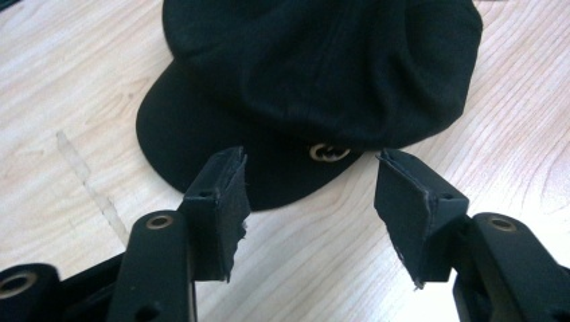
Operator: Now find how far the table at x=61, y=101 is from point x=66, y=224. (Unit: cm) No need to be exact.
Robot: 12
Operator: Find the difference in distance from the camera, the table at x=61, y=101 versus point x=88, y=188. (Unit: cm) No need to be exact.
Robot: 4
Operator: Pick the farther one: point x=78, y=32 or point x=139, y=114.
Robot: point x=78, y=32
